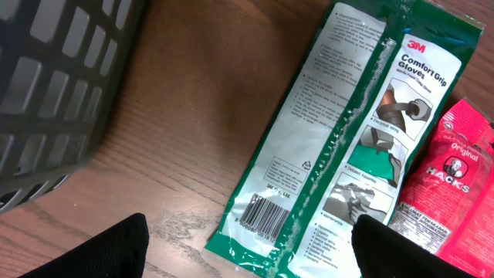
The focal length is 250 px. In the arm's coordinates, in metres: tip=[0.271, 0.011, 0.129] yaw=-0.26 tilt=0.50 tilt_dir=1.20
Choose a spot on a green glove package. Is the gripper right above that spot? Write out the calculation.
Green glove package: pixel (390, 53)
Where the gripper would land: (235, 185)
Error right in the picture ≈ 0.135 m
Error up in the picture ≈ 0.120 m
Picture right, in the arm's axes = (cos(yaw), sin(yaw)) = (cos(-0.26), sin(-0.26)) = (0.966, -0.257)
Picture up, in the arm's axes = (-sin(yaw), cos(yaw)) = (0.257, 0.966)
Move = error right * picture right + error up * picture up = 0.135 * (0.966, -0.257) + 0.120 * (0.257, 0.966) = (0.161, 0.081) m
Target = tip + move = (0.271, 0.011) + (0.161, 0.081) = (0.432, 0.092) m
Distance to move = sqrt(0.161^2 + 0.081^2) = 0.180 m
Lined up (within 0.02 m)? 0.180 >= 0.02, so no
